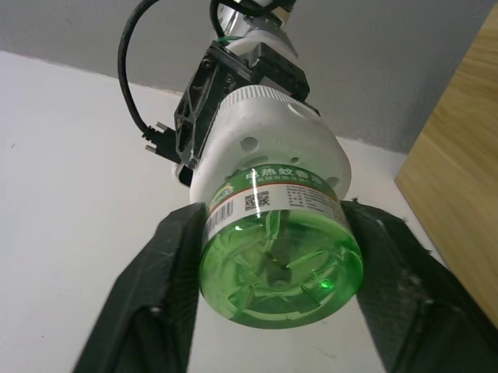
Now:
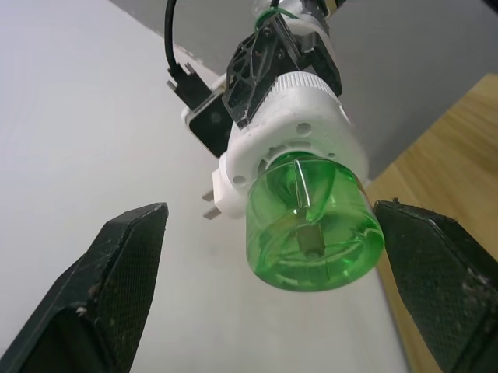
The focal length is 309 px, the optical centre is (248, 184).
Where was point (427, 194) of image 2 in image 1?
[468, 155]
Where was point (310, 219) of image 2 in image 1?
moved
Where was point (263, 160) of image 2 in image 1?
moved
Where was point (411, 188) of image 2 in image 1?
[448, 153]
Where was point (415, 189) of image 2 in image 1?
[454, 154]
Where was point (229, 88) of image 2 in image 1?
moved
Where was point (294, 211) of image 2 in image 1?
moved
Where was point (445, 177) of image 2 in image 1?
[482, 131]
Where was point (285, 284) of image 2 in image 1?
moved
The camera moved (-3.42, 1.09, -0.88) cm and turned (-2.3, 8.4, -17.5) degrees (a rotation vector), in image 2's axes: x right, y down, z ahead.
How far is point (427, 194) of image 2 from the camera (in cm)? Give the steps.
In image 1: (468, 155)
Lens distortion: small
With the camera's turn undone = (468, 155) rotated by (2.3, -8.4, 17.5) degrees = (407, 201)
Shift in x = 407 − 427 = -20 px
Pixels from centre = 407 − 248 = 159 px
Depth = (focal length × move right − pixels from centre × move ahead) / shift = (309 × (-3.42) − 159 × (-0.88)) / (-20) = (-1056.78 − (-139.92)) / (-20) = -916.86 / (-20) = 45.8 cm
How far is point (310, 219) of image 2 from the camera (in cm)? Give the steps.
In image 1: it moved, so can't triangulate
Depth ≈ 9.3 cm
